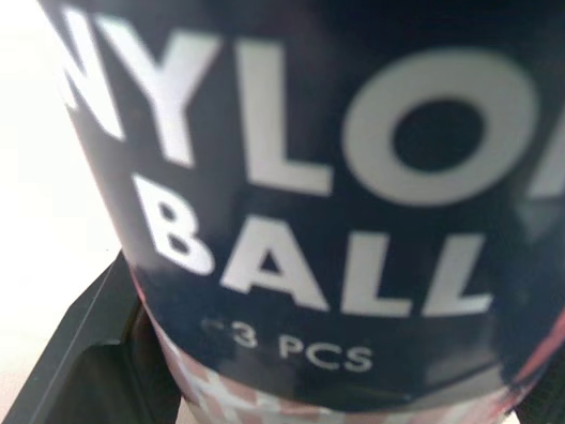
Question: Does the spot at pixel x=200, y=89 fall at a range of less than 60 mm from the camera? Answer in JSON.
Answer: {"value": true}

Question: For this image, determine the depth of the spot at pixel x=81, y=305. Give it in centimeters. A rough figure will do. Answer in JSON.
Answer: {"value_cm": 6}

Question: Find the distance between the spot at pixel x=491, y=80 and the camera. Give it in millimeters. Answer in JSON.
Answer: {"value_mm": 34}

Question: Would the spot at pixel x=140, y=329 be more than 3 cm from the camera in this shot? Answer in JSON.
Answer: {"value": true}

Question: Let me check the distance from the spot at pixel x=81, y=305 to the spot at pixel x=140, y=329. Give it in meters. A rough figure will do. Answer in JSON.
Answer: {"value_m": 0.01}

